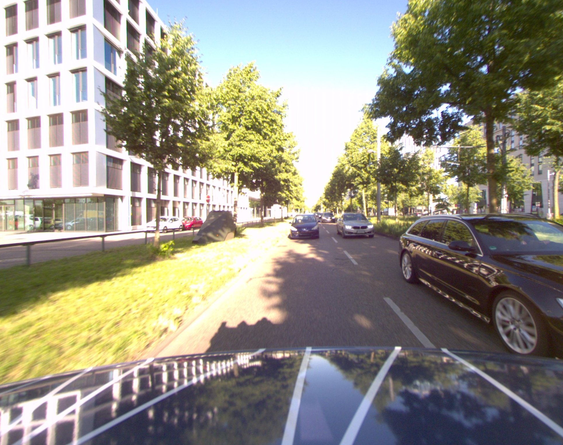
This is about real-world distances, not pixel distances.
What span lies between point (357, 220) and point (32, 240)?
22.0 meters

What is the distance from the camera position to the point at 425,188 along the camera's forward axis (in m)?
36.7

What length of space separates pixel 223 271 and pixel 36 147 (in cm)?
2785

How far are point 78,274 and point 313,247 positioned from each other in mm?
8412

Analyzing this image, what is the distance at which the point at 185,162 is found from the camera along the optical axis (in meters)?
8.66

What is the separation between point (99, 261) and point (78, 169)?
18.9 meters

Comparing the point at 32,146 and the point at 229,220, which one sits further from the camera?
the point at 32,146

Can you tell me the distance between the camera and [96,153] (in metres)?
23.1

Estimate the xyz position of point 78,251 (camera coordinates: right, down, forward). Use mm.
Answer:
(-9023, 1270, 13047)

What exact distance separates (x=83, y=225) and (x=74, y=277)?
21917 mm

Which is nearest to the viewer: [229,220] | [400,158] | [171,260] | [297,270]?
[297,270]

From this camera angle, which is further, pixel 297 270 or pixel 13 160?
pixel 13 160

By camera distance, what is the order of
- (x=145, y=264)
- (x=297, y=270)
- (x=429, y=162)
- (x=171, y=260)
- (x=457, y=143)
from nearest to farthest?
(x=297, y=270), (x=145, y=264), (x=171, y=260), (x=457, y=143), (x=429, y=162)

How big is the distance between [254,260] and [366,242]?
23.2 ft

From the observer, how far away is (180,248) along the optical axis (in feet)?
39.6

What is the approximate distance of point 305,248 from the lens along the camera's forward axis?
12.6m

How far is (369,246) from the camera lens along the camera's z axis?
11846 millimetres

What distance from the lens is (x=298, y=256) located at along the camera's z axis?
33.6ft

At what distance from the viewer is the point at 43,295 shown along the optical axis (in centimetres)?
561

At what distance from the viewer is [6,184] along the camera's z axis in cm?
2679

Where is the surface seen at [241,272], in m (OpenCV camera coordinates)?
(-1.03, 1.35, 7.33)

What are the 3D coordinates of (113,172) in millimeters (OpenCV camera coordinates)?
(-14811, -4477, 25355)
